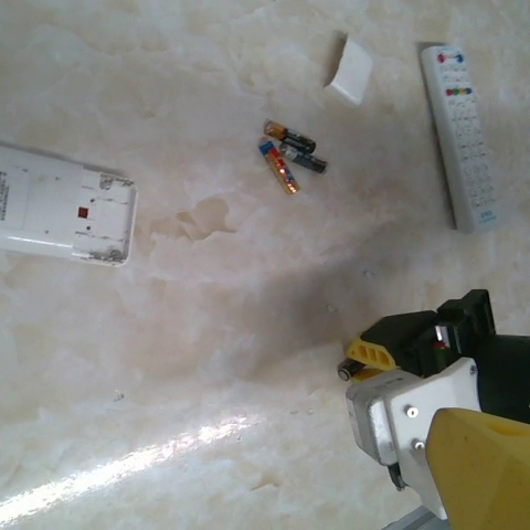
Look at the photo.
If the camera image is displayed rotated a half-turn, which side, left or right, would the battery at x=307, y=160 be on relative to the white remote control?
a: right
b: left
a
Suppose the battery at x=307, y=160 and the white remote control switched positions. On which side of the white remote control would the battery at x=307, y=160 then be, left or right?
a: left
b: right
b
